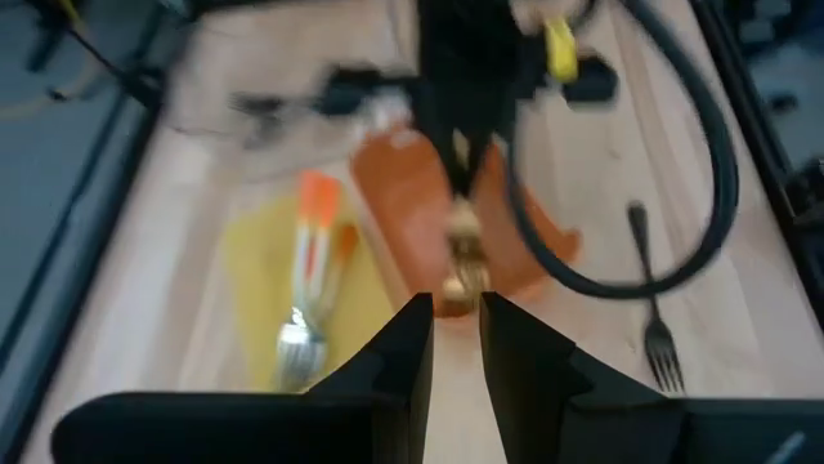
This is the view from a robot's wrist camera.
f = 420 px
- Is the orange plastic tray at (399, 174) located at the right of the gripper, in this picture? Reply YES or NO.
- NO
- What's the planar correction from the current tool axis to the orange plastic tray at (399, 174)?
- left 0.029 meters and down 0.037 meters
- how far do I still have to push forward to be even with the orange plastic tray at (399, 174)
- 0.352 meters
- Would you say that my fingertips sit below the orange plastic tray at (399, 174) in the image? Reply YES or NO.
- YES
